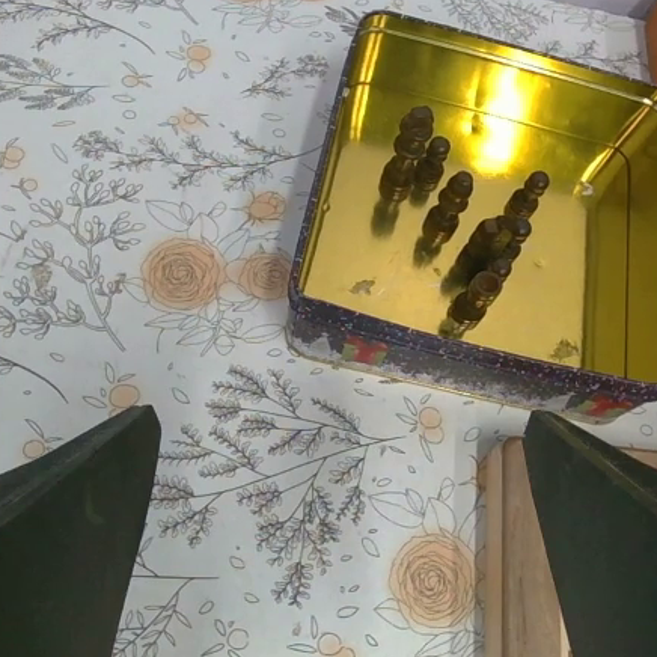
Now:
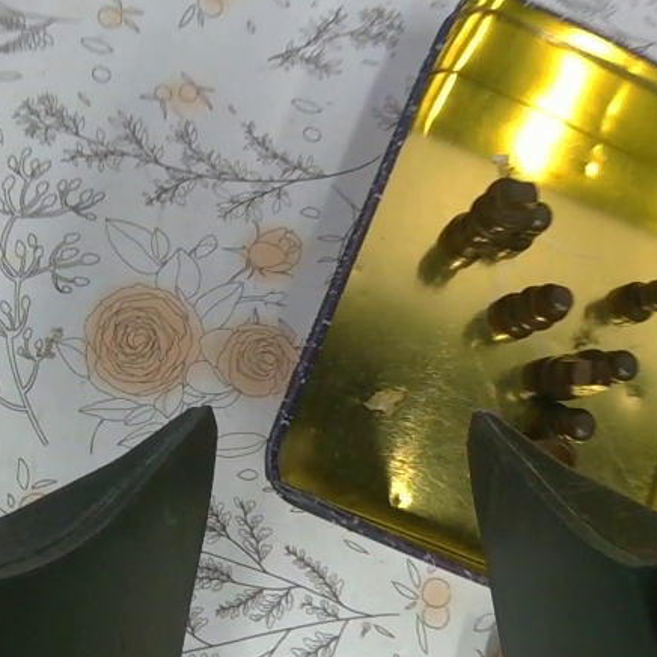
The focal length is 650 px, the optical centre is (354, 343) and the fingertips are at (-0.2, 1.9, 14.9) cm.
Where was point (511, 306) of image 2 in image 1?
[438, 210]
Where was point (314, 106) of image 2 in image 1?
[277, 116]
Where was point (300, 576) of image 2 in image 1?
[326, 418]
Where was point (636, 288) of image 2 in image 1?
[521, 190]
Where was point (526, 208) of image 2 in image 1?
[431, 134]
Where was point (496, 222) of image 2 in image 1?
[410, 144]
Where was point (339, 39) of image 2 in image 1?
[286, 76]
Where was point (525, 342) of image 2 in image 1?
[455, 236]
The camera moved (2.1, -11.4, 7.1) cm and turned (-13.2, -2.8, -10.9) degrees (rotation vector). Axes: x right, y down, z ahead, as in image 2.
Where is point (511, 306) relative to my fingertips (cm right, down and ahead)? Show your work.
Match in image 1: (438, 210)
Lens distortion: small
With the camera's turn undone = (438, 210) rotated by (13.2, 2.8, 10.9) degrees = (519, 66)
Shift in y = 66 − 306 = -240 px
Pixels from centre = 66 − 343 = -277 px
Depth = (focal length × move down − pixels from centre × move ahead) ÷ shift = (650 × (-11.4) − (-277) × 7.1) ÷ (-240) = (-7410 − (-1966.7)) ÷ (-240) = -5443.3 ÷ (-240) = 22.7 cm
Right of the camera = (x − centre x) × depth ÷ focal length = (511 − 354) × 22.7 ÷ 650 = 5.5 cm
Down from the camera = (y − centre y) × depth ÷ focal length = (306 − 343) × 22.7 ÷ 650 = -1.3 cm
Offset = (right, down, depth) − fingertips = (5.5, -1.3, 22.7) − (-0.2, 1.9, 14.9) = (5.7, -3.2, 7.8) cm
Would the fingertips close on that exact spot? no
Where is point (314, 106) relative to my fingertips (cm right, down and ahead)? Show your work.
Match in image 1: (277, 116)
Lens distortion: small
With the camera's turn undone = (277, 116) rotated by (13.2, 2.8, 10.9) degrees = (366, -78)
Shift in y = -78 − 106 = -184 px
Pixels from centre = -78 − 343 = -421 px
Depth = (focal length × move down − pixels from centre × move ahead) ÷ shift = (650 × (-11.4) − (-421) × 7.1) ÷ (-184) = (-7410 − (-2989.1)) ÷ (-184) = -4420.9 ÷ (-184) = 24.0 cm
Right of the camera = (x − centre x) × depth ÷ focal length = (314 − 354) × 24.0 ÷ 650 = -1.5 cm
Down from the camera = (y − centre y) × depth ÷ focal length = (106 − 343) × 24.0 ÷ 650 = -8.8 cm
Offset = (right, down, depth) − fingertips = (-1.5, -8.8, 24.0) − (-0.2, 1.9, 14.9) = (-1.3, -10.7, 9.1) cm
Would the fingertips close on that exact spot? no
